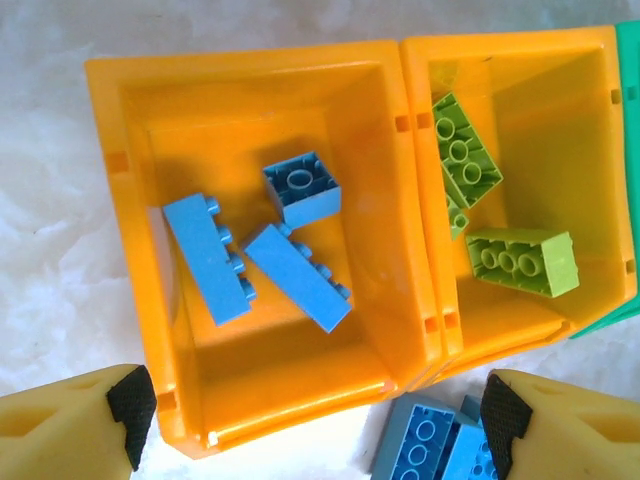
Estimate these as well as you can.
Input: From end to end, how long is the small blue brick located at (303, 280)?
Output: The estimated length of the small blue brick located at (303, 280) is 63 mm.
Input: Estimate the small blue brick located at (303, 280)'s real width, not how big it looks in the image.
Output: Width-wise, the small blue brick located at (303, 280) comes in at 20 mm.
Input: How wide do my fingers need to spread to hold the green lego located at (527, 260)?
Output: The span of the green lego located at (527, 260) from edge to edge is 35 mm.
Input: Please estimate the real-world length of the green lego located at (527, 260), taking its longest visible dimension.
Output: Based on the photo, the length of the green lego located at (527, 260) is estimated at 65 mm.
